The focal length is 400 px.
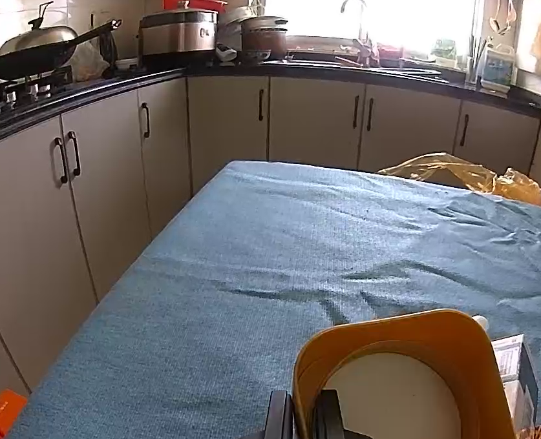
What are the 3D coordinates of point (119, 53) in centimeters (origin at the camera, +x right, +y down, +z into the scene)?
(-73.9, -84.3, 173.6)

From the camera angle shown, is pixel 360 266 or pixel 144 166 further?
pixel 144 166

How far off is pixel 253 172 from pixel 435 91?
1.176 meters

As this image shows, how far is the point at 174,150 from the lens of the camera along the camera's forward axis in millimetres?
1595

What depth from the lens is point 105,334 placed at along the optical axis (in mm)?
223

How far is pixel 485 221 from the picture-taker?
39.6cm

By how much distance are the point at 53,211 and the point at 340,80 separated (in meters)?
1.094

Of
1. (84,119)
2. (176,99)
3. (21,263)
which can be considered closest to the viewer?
(21,263)

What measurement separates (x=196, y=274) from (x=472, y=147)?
142.8 centimetres

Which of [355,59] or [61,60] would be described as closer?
[61,60]

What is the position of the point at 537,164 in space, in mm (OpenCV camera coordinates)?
(1020, -264, 1291)

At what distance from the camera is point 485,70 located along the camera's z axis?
1.611 metres

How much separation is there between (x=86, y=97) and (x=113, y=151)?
0.720 feet

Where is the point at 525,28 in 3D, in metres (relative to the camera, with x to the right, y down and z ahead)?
(1.085, -0.927, 1.362)

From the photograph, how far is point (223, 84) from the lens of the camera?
1.573m

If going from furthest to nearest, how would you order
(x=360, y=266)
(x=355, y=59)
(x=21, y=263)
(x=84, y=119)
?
1. (x=355, y=59)
2. (x=84, y=119)
3. (x=21, y=263)
4. (x=360, y=266)

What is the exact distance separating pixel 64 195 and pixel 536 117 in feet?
5.384

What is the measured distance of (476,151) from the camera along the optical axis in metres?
1.394

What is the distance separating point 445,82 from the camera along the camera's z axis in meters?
1.386

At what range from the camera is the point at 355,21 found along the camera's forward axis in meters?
1.877

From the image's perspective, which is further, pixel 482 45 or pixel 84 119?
pixel 482 45

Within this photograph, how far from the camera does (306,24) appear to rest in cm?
195.6

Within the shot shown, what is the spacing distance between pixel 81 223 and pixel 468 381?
3.792 feet
